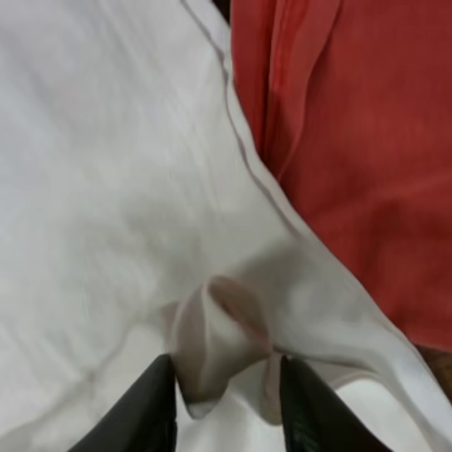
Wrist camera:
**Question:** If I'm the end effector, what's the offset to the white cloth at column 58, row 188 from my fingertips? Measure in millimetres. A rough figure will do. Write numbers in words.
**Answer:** Left sixty-nine millimetres, then up nineteen millimetres, then forward seventy-six millimetres

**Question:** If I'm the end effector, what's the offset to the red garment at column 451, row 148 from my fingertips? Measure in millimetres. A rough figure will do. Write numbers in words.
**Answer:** Right fifty-three millimetres, then up forty-seven millimetres, then forward twenty-seven millimetres

